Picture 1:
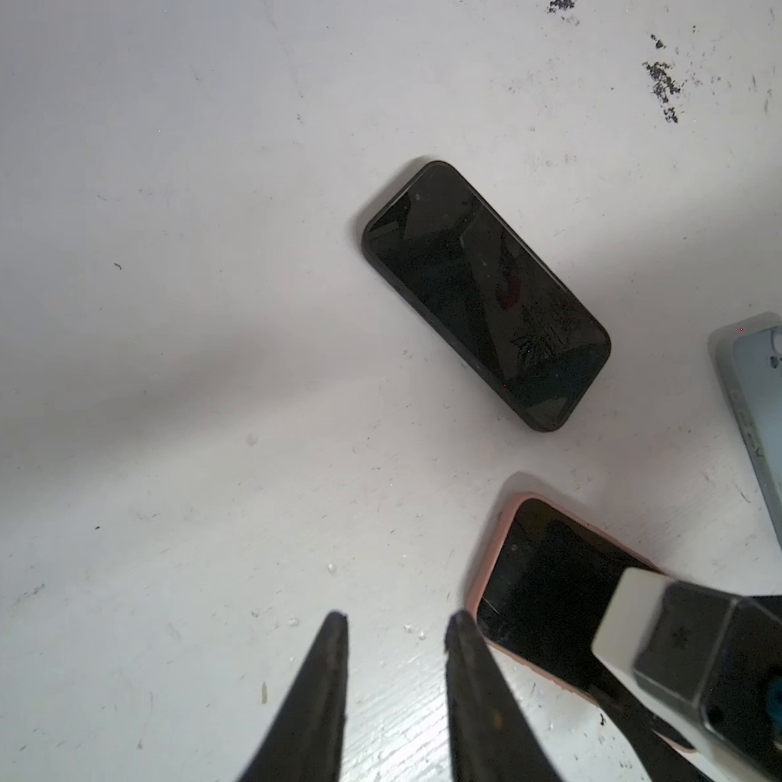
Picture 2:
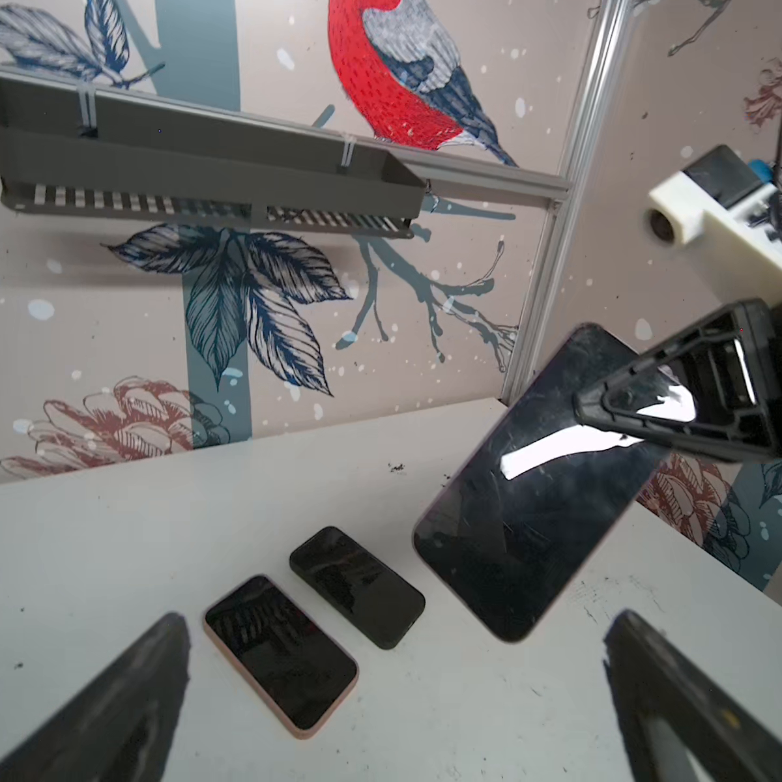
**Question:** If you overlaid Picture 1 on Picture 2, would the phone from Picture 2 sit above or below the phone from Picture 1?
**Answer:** below

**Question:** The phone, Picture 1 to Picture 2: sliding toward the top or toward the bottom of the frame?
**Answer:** toward the bottom

